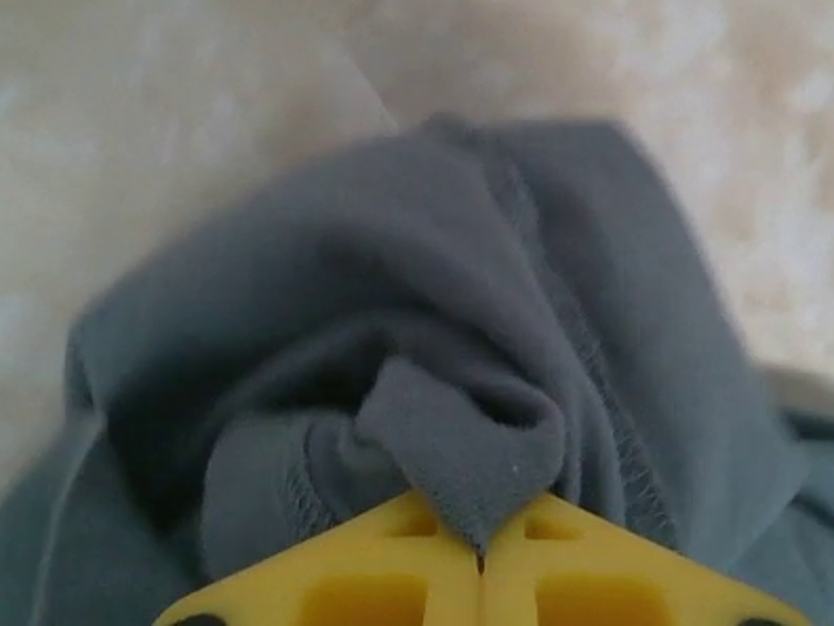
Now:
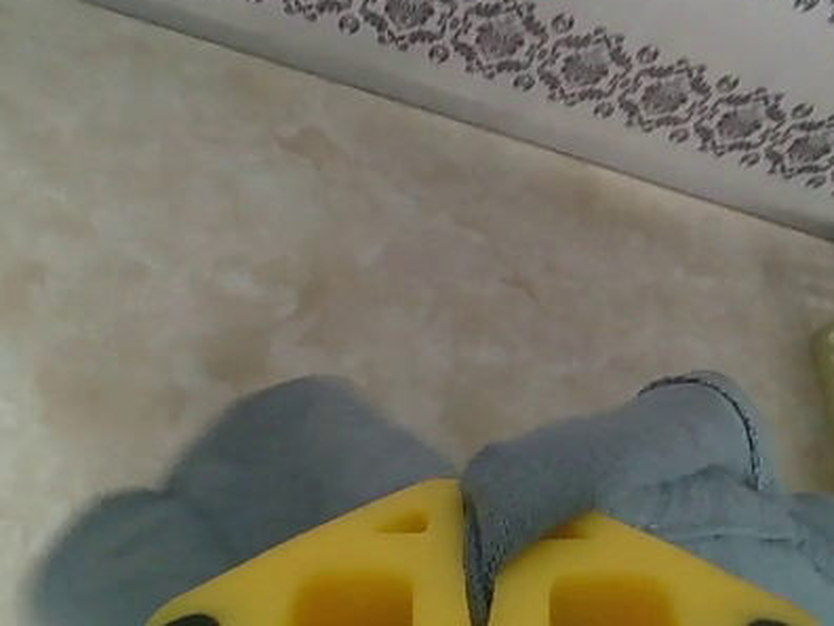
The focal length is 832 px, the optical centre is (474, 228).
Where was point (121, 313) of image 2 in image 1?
out of view
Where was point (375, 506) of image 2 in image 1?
on the gripper
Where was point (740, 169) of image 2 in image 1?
out of view
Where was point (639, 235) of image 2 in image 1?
out of view
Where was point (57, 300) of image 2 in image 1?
out of view
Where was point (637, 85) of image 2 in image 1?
out of view
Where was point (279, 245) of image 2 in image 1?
out of view
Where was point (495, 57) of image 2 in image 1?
out of view
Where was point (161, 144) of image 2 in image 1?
out of view
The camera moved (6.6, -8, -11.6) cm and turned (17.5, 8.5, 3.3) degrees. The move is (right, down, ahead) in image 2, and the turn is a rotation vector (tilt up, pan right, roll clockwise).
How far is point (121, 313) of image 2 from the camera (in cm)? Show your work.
Same point in image 1: out of view, so can't triangulate
Depth ~ 41.8 cm
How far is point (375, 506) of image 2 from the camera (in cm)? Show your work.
Same point in image 1: it moves with the camera, so can't triangulate
Depth ~ 8.5 cm
